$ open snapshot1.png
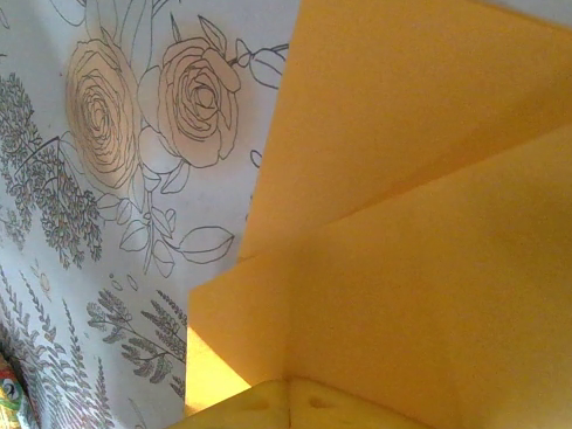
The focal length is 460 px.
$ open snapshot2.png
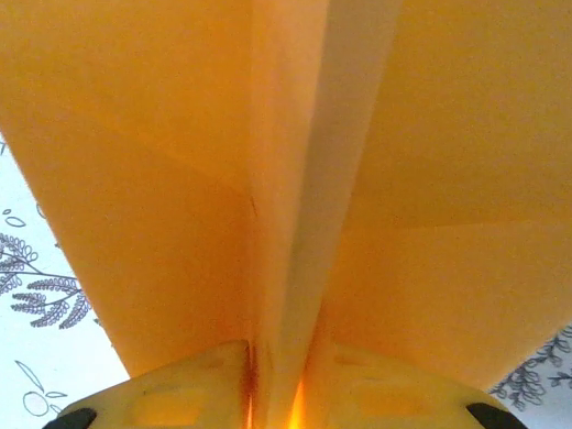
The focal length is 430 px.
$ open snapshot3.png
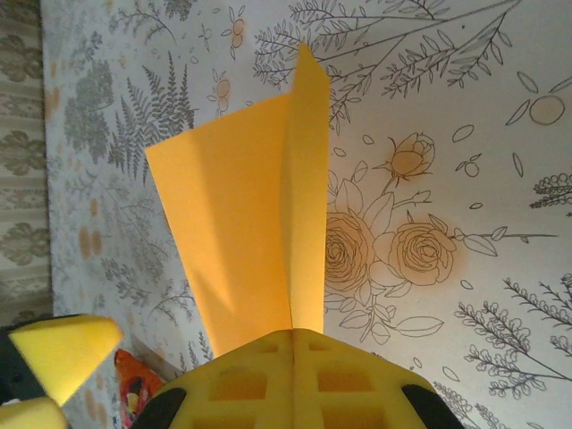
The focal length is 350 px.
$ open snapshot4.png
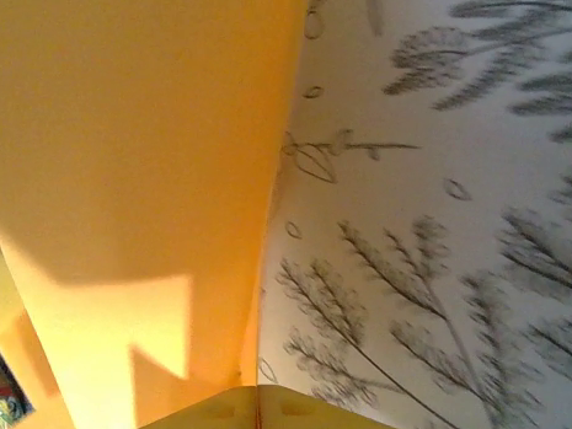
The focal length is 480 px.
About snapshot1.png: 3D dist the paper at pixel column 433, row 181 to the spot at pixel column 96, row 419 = 16.9 cm
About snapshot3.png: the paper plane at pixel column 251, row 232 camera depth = 12.3 cm
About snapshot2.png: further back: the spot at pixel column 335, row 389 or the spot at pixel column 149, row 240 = the spot at pixel column 149, row 240
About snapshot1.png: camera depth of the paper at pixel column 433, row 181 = 6.4 cm
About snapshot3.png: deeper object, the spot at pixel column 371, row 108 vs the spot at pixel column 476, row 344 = the spot at pixel column 371, row 108
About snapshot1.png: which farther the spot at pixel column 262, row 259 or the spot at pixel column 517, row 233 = the spot at pixel column 262, row 259
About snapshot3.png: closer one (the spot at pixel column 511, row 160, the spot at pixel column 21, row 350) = the spot at pixel column 511, row 160
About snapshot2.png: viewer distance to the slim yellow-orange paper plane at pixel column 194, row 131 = 9.4 cm
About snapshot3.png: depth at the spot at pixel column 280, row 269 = 12.3 cm
